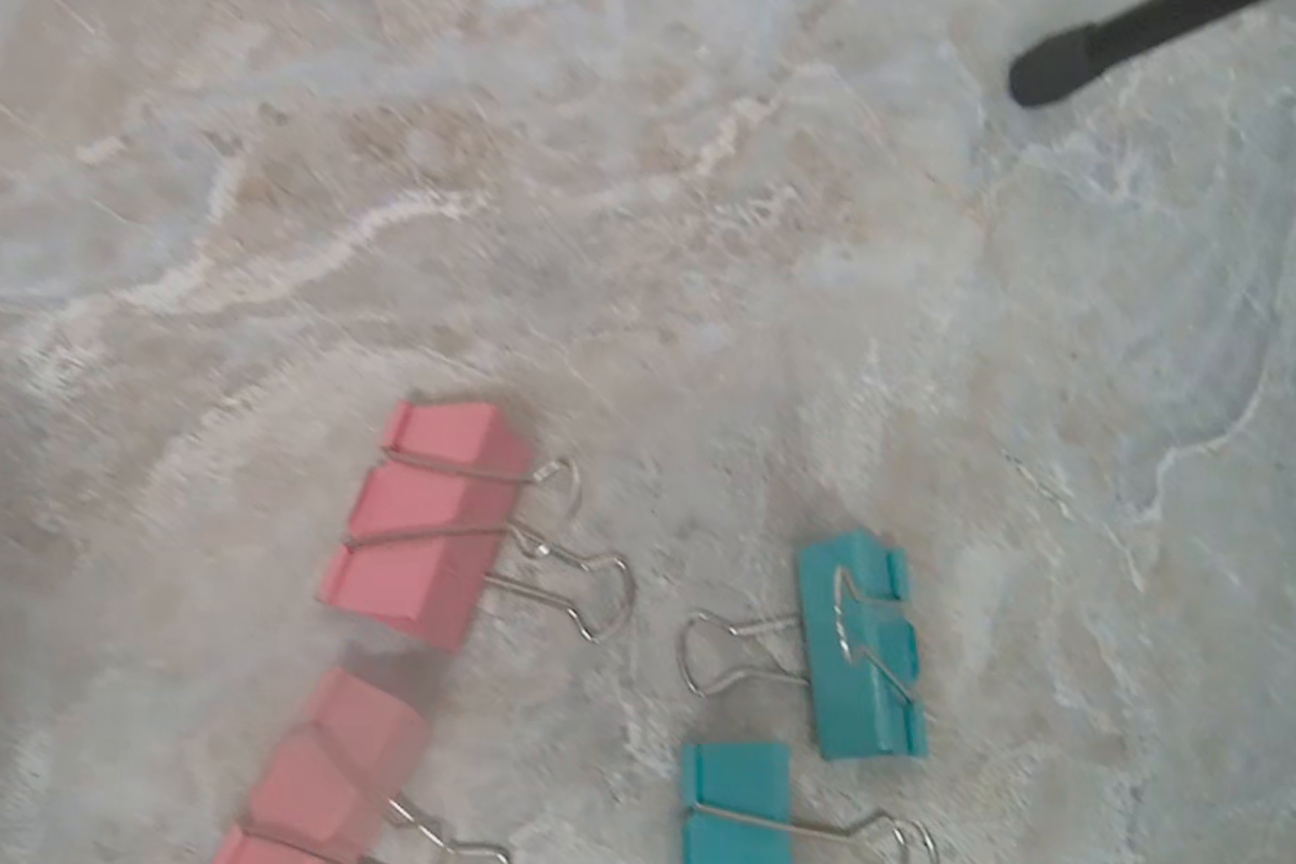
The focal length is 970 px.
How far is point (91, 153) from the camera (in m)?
0.248
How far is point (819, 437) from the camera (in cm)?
26.8
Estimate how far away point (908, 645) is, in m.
0.248
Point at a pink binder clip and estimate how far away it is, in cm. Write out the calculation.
Position in the image: (434, 517)
Edges: (362, 485), (635, 593)
Size in pixels = sqrt((635 - 362)^2 + (593 - 485)^2) = 294 px
Actual size: about 7.1 cm
Depth = focal length * actual size / size in pixels = 970 * 7.1 / 294 = 23.4 cm
